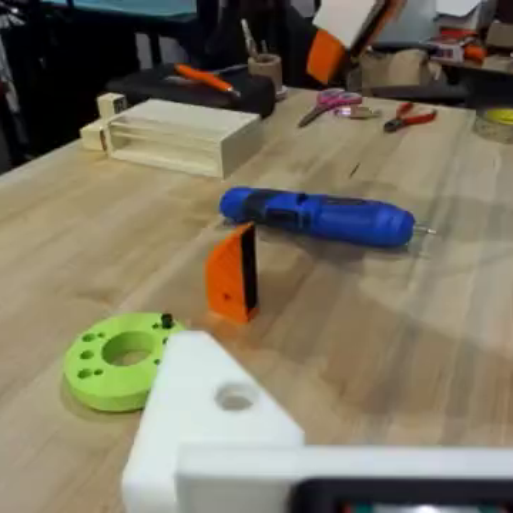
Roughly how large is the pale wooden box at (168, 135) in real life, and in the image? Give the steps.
True size: about 21.2 cm
Edge pixels: (106, 126), (258, 149)
Apparent size = sqrt((258 - 106)^2 + (149 - 126)^2) = 154 px
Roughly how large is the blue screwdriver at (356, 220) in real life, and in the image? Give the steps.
True size: about 23.1 cm
Edge pixels: (221, 201), (433, 232)
Apparent size = sqrt((433 - 221)^2 + (232 - 201)^2) = 214 px
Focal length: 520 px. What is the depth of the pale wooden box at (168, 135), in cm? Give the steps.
Distance = focal length * true size / apparent size = 520 * 21.2 / 154 = 71.6 cm
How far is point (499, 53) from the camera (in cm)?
204.3
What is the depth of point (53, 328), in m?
0.427
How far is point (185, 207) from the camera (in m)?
0.607
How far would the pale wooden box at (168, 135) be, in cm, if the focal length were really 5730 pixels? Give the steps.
Distance = focal length * true size / apparent size = 5730 * 21.2 / 154 = 788.8 cm
